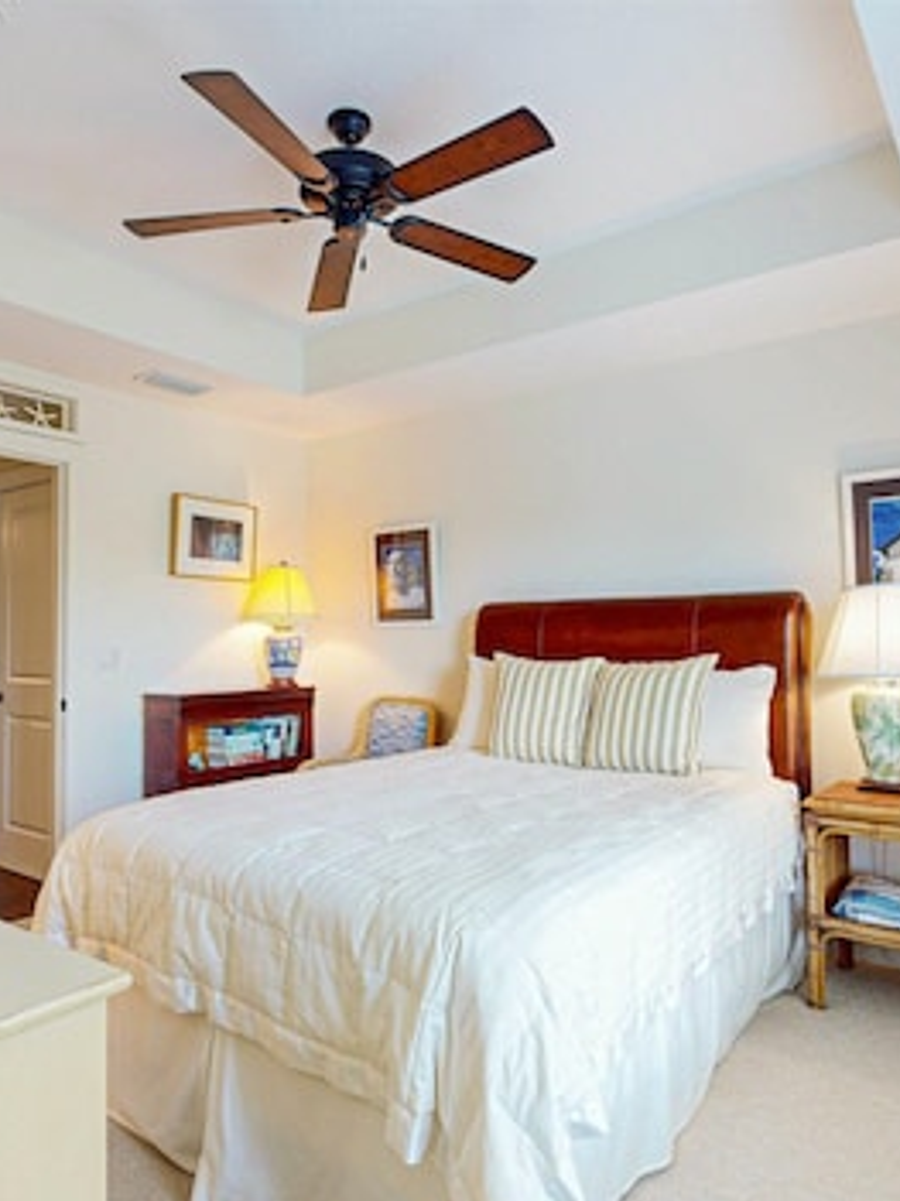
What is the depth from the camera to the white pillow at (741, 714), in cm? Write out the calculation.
Edges: (740, 668), (740, 772)
Actual size parallel to the image plane: about 37.2 cm
Size in the image = 772 - 668 = 104 px
Focal length: about 860 px
Depth = focal length * actual size / size in the image = 860 * 37.2 / 104 = 307.6 cm
